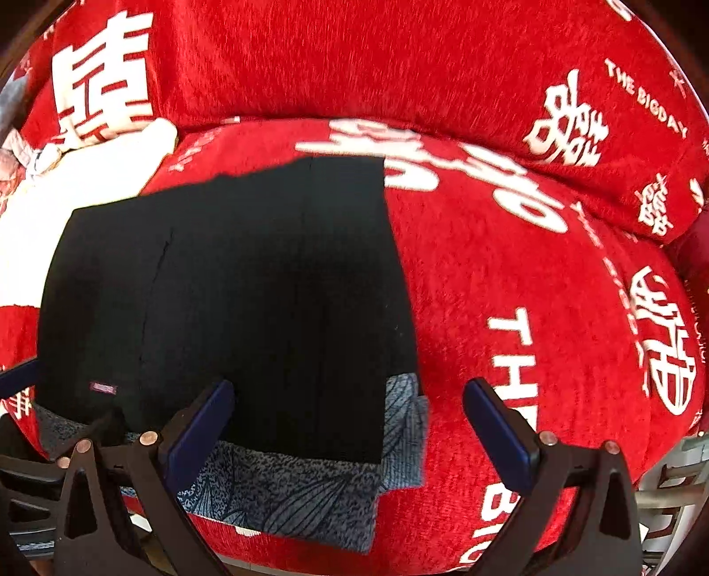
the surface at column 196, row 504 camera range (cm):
8
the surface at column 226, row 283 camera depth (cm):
12
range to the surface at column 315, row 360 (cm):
11
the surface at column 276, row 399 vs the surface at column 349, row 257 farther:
surface at column 349, row 257
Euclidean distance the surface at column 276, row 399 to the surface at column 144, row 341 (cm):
7
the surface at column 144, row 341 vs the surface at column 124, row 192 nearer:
surface at column 144, row 341
